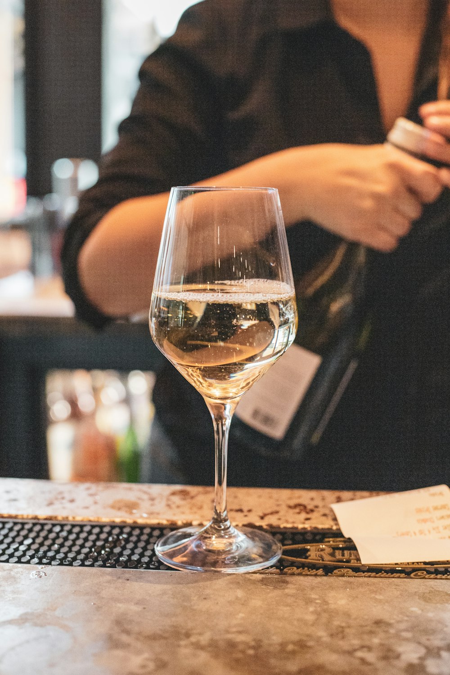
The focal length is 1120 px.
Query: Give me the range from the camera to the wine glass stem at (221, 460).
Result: 672 millimetres
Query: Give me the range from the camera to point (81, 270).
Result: 977 millimetres
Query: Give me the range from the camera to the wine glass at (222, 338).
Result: 642 millimetres
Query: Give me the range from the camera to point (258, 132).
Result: 983 millimetres
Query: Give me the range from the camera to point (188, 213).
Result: 643 millimetres
